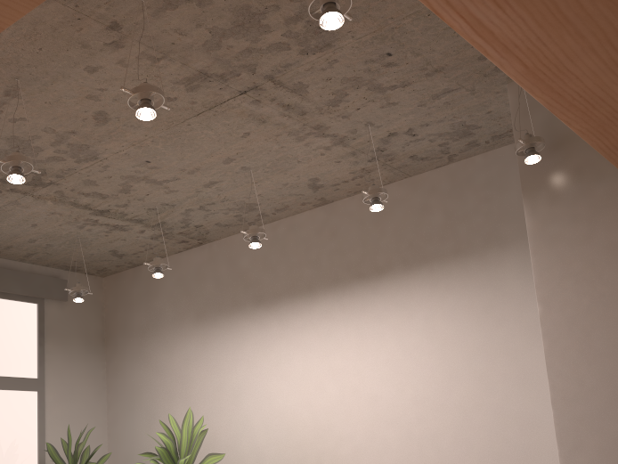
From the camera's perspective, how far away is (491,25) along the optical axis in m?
2.24

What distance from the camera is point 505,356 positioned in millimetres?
4363

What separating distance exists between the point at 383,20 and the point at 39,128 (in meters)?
1.80

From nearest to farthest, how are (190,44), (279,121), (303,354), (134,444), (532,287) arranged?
(190,44) < (279,121) < (532,287) < (303,354) < (134,444)

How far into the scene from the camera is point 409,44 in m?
3.48

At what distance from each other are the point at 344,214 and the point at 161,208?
3.94ft

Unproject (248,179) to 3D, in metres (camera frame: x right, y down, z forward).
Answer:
(-0.37, -0.31, 4.80)

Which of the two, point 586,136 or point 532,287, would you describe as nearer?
point 586,136

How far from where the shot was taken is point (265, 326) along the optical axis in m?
5.46

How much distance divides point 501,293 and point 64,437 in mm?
3566

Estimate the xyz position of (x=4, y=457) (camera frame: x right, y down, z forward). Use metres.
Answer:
(-2.21, 1.62, 5.49)

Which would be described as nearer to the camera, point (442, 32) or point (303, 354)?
point (442, 32)

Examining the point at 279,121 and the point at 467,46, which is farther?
the point at 279,121

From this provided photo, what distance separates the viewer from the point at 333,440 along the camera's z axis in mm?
4934

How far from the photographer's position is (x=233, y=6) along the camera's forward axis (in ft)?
10.2

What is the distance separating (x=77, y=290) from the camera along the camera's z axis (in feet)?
17.8

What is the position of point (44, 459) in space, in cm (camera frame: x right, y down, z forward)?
(-200, 172, 574)

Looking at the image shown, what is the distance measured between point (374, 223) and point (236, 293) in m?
1.23

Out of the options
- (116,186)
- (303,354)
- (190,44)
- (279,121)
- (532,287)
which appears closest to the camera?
(190,44)

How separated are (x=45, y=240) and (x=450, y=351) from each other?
2975 millimetres

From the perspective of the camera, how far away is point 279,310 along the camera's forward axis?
5418 millimetres

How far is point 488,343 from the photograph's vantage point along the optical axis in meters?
4.44

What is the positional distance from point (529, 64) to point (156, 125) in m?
2.11
